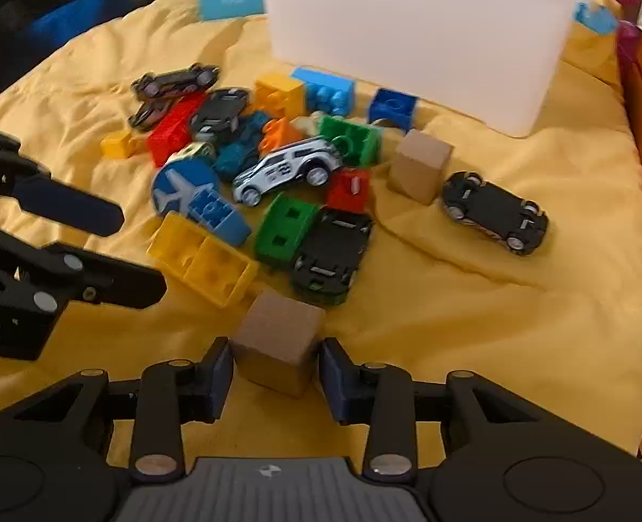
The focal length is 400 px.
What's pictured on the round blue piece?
a white airplane
Work out how far the point at (322, 248) is from the camera's viewpoint. I need it in inches. Answer in a sentence.
The point at (322, 248) sits about 7.3 in away.
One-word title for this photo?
Toys
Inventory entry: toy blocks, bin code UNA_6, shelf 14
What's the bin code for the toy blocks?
The bin code is UNA_6.
The point at (77, 367) or the point at (283, 343): which one is nearer the camera? Answer in a sentence.
The point at (283, 343) sits closer.
Camera-to-point at (467, 285) range? I need it in inches. Tell me briefly.
Looks like 7.4 in.
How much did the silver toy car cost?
I can't tell its price from the photo.
